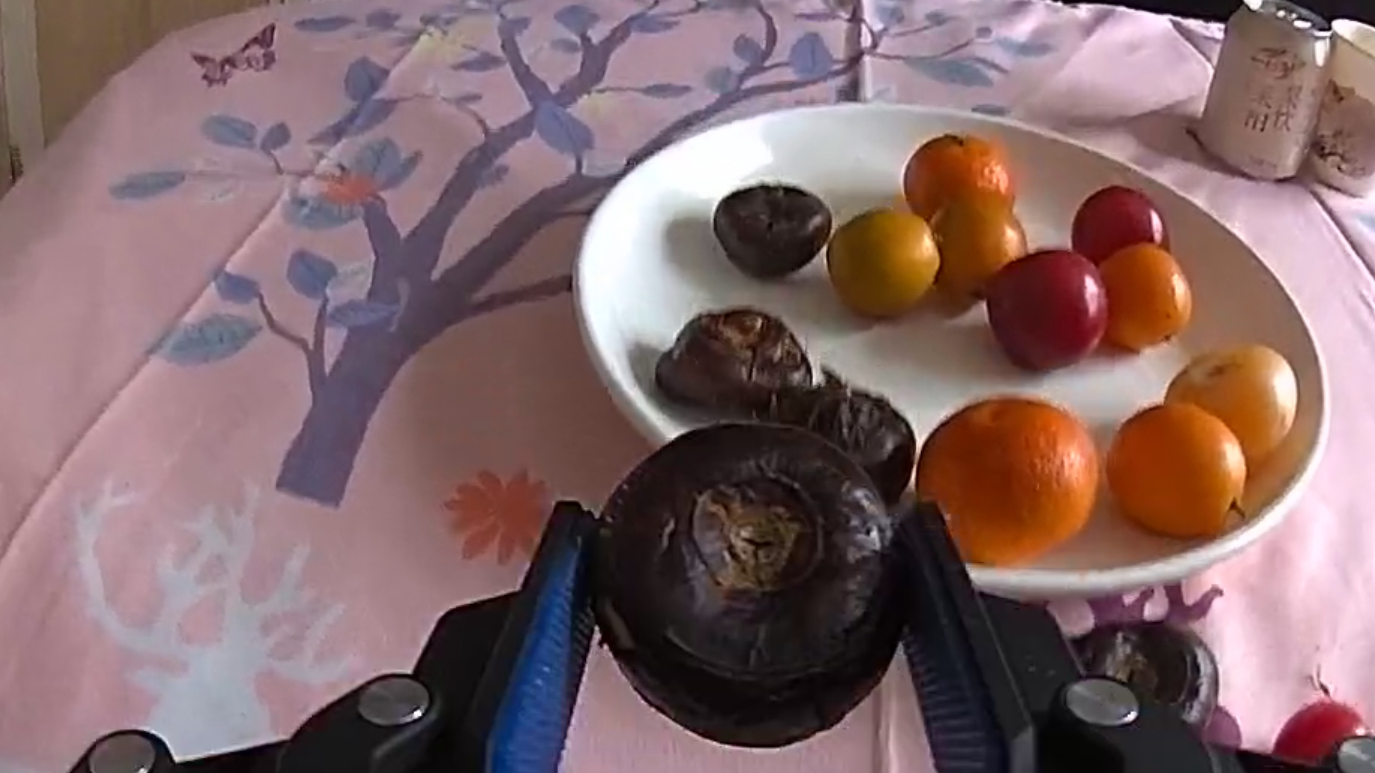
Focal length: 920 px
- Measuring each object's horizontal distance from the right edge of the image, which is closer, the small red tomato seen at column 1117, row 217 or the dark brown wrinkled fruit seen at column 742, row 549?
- The small red tomato
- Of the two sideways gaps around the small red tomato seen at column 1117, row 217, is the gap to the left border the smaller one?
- No
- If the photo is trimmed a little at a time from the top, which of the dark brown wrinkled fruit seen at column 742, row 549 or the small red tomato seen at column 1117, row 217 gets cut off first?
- The small red tomato
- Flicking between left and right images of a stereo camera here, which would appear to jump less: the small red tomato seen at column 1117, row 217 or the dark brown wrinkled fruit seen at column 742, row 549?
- The small red tomato
